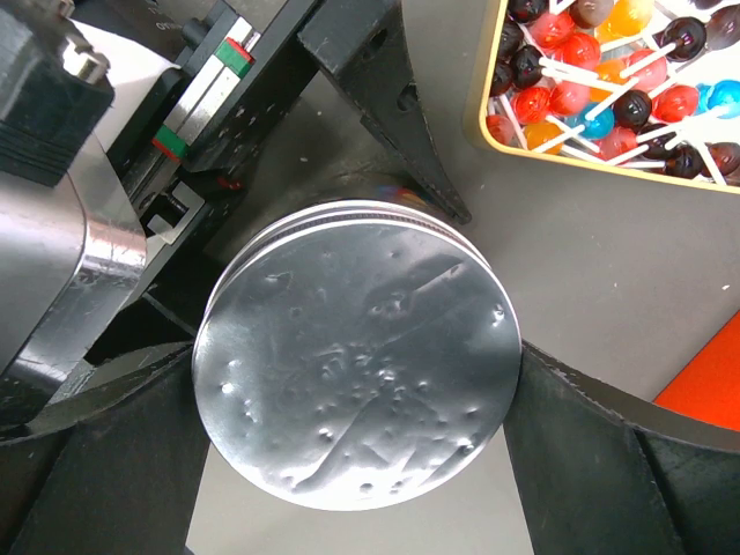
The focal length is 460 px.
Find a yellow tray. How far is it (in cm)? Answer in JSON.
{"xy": [476, 110], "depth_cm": 15.4}
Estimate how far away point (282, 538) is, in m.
0.267
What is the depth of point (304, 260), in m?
0.104
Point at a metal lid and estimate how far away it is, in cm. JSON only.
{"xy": [359, 346], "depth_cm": 11.1}
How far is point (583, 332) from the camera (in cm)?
22.2
